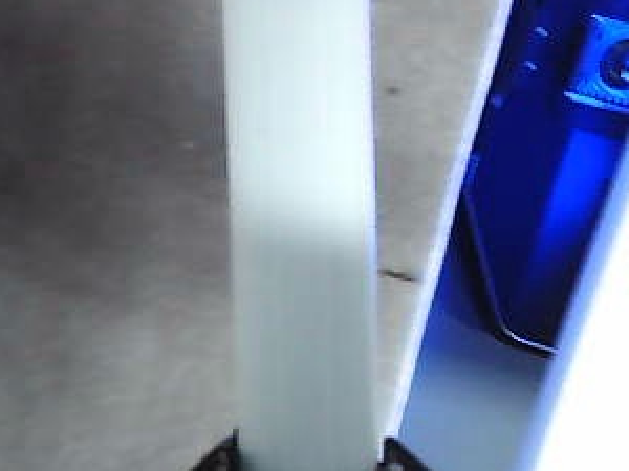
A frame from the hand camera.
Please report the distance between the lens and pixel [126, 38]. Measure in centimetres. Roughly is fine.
about 25 centimetres

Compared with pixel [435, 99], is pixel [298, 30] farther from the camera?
no

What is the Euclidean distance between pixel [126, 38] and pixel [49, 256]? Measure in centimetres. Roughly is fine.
about 6 centimetres

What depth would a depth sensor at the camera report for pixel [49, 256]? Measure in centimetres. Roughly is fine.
about 25 centimetres

